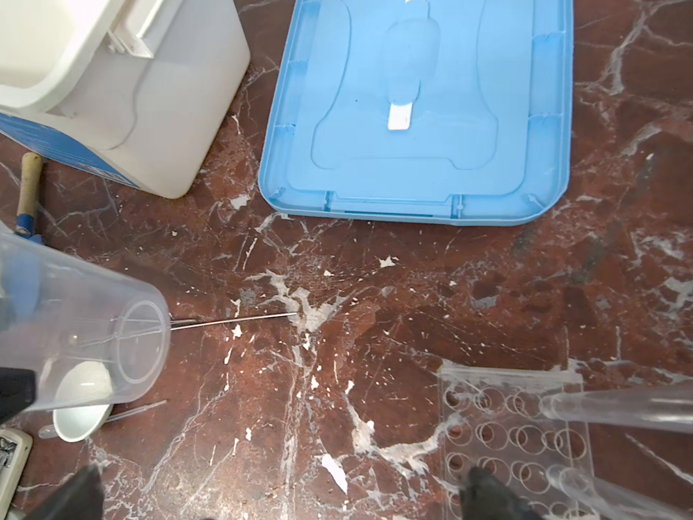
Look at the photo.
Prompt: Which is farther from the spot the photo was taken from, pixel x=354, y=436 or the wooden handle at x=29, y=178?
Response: the wooden handle at x=29, y=178

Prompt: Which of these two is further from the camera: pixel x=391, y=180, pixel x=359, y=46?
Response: pixel x=359, y=46

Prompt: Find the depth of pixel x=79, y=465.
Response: approx. 28.6 cm

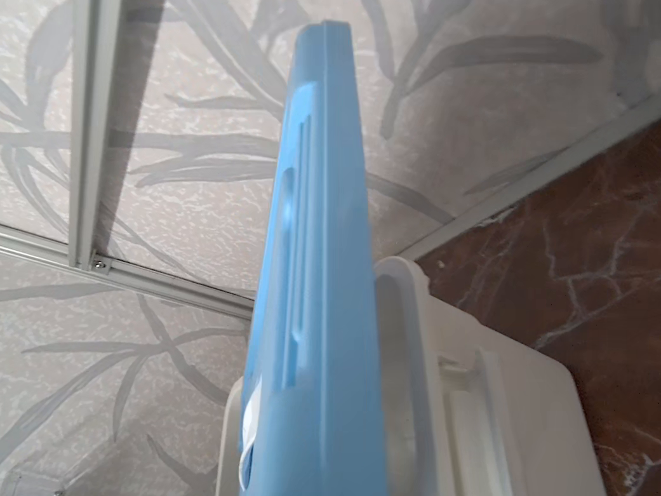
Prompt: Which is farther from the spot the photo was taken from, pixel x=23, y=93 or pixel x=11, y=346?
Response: pixel x=11, y=346

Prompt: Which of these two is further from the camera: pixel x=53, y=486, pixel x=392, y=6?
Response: pixel x=53, y=486

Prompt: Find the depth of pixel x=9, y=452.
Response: approx. 53.6 cm

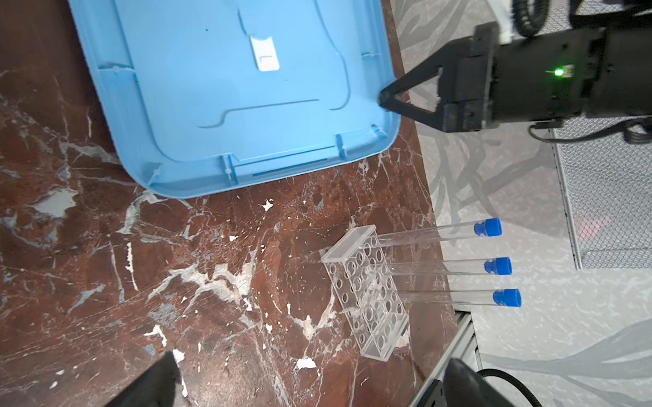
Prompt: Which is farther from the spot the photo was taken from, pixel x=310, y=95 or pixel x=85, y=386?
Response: pixel x=310, y=95

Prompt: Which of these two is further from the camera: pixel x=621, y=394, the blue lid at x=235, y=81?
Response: pixel x=621, y=394

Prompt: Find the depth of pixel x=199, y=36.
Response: approx. 22.4 cm

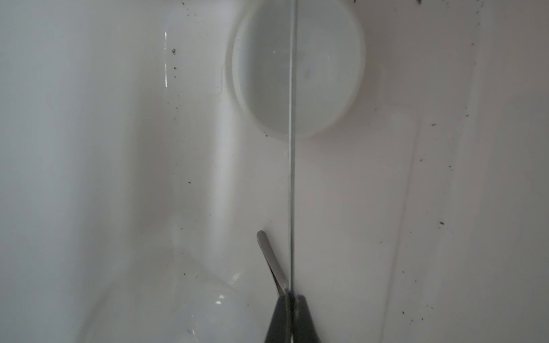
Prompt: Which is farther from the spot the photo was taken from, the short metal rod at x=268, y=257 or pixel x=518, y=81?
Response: the short metal rod at x=268, y=257

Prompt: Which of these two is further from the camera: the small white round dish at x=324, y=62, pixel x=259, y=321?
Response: pixel x=259, y=321

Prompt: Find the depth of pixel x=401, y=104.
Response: approx. 11.3 cm

